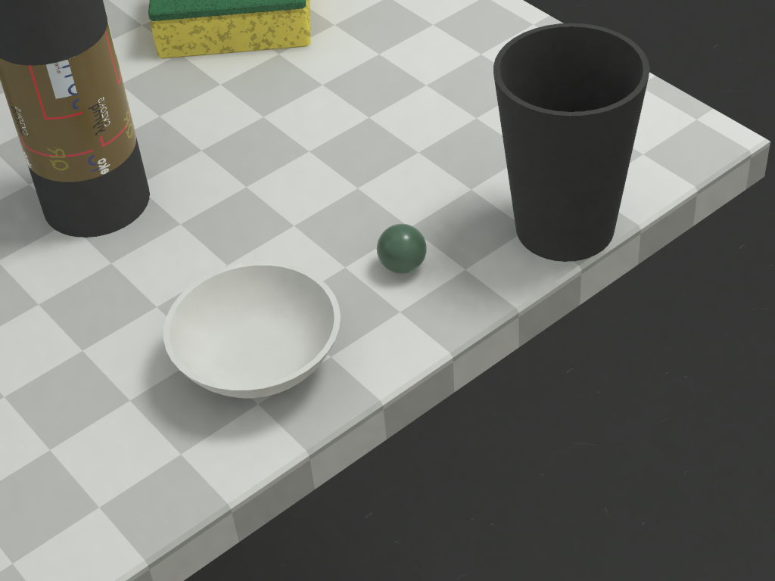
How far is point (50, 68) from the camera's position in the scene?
0.678 meters

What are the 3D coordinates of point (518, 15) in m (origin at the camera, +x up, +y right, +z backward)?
(0.175, 0.083, -0.880)

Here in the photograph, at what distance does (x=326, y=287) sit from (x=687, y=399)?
98.8 cm

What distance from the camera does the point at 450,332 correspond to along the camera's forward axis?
2.263 feet

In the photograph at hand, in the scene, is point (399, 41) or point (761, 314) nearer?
point (399, 41)

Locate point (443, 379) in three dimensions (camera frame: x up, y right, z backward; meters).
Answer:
(-0.044, 0.028, -0.685)

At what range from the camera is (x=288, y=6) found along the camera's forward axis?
2.778 ft

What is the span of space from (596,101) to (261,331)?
207 millimetres

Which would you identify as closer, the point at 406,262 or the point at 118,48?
the point at 406,262

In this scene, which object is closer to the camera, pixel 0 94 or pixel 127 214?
pixel 127 214

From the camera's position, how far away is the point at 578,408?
1587mm

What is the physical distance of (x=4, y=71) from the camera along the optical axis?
688 millimetres

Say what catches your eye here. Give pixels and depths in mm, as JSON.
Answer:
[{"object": "ball", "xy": [401, 248], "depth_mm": 703}]

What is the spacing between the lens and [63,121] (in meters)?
0.700

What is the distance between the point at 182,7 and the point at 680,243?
41.36 inches

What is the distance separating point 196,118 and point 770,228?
1127 millimetres

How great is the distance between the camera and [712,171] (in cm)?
76.3

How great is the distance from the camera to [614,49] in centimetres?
68.5
